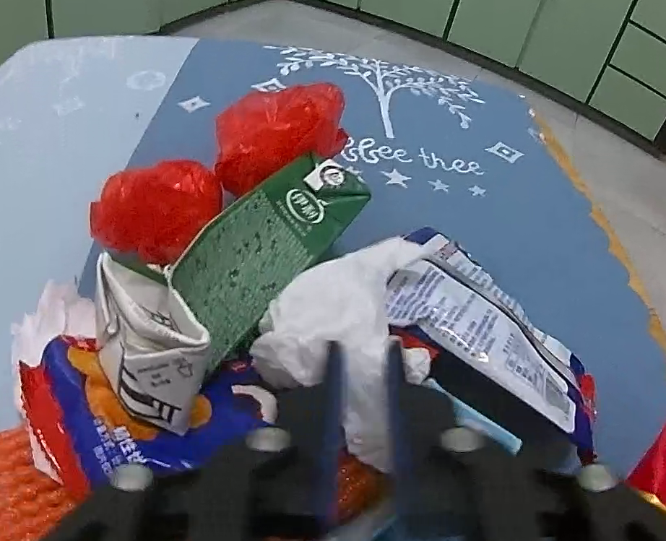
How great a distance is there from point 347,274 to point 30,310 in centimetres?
15.1

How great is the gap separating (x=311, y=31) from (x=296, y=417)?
199.6 cm

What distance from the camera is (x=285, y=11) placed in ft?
6.317

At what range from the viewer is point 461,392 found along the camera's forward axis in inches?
5.18

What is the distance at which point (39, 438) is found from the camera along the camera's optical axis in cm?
10.6

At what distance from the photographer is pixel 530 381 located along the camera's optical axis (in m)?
0.138

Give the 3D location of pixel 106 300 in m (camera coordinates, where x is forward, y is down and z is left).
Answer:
(0.115, 0.009, 0.065)

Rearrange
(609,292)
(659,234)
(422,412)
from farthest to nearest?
1. (659,234)
2. (609,292)
3. (422,412)

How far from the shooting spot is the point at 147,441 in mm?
105

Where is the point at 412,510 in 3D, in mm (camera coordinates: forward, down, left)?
(67, 41, -13)

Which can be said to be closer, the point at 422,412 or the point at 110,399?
the point at 422,412

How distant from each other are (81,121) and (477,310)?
0.283 metres

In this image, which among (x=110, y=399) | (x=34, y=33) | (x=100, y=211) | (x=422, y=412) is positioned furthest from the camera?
(x=34, y=33)

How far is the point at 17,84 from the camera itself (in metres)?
0.290

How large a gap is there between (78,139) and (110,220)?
0.169 metres

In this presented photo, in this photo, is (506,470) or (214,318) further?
(214,318)

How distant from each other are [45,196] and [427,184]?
0.236 m

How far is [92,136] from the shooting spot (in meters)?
0.257

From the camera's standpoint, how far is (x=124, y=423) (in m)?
0.107

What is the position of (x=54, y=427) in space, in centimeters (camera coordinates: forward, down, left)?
(10.6, 4.7, 8.2)

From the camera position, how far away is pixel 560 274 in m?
0.244

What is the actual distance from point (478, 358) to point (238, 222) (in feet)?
0.303
